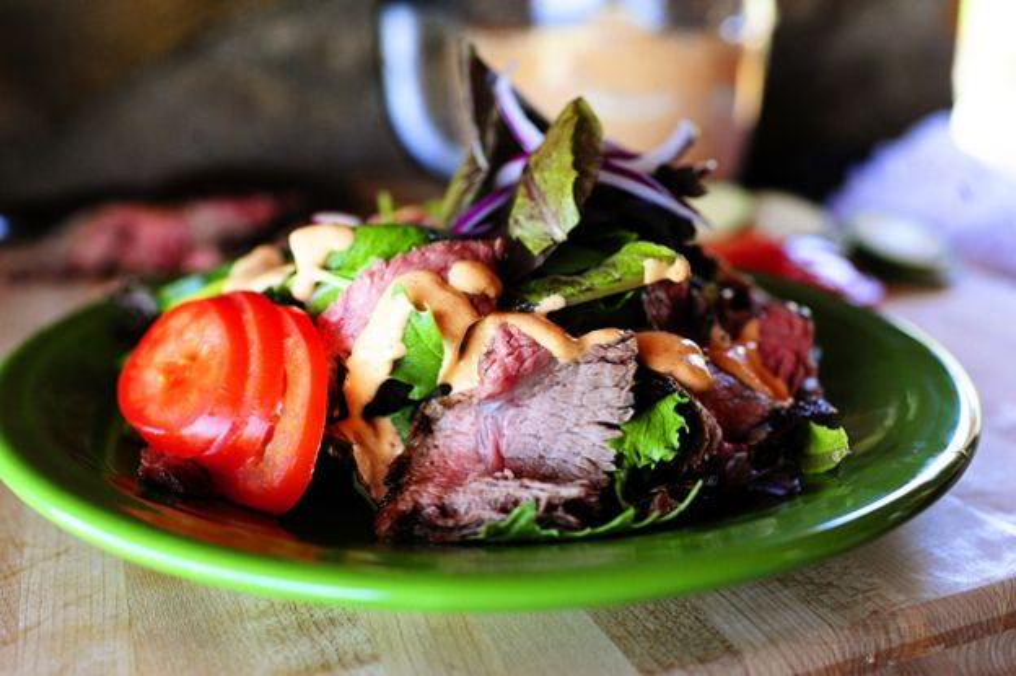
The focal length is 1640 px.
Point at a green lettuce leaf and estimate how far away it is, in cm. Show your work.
Location: (534, 531)
Edges: (472, 538), (687, 507)
Span in pixels = √((687 - 472)² + (538 - 507)²) = 217 px
Real span ≈ 5.2 cm
Depth = focal length × real span / span in pixels = 1640 × 5.2 / 217 = 39.3 cm
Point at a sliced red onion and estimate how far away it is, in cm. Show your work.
Location: (650, 196)
Edges: (599, 171), (707, 222)
Span in pixels = √((707 - 599)² + (222 - 171)²) = 119 px
Real span ≈ 3.5 cm
Depth = focal length × real span / span in pixels = 1640 × 3.5 / 119 = 48.2 cm
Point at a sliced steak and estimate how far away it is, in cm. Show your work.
Location: (512, 442)
Edges: (375, 526), (635, 354)
Span in pixels = √((635 - 375)² + (526 - 354)²) = 312 px
Real span ≈ 7.9 cm
Depth = focal length × real span / span in pixels = 1640 × 7.9 / 312 = 41.5 cm
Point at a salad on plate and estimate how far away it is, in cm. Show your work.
Location: (494, 354)
Edges: (122, 368), (811, 334)
Span in pixels = √((811 - 122)² + (368 - 334)²) = 690 px
Real span ≈ 18.3 cm
Depth = focal length × real span / span in pixels = 1640 × 18.3 / 690 = 43.5 cm
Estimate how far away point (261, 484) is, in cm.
42.4
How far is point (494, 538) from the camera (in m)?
0.396
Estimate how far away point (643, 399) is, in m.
0.424
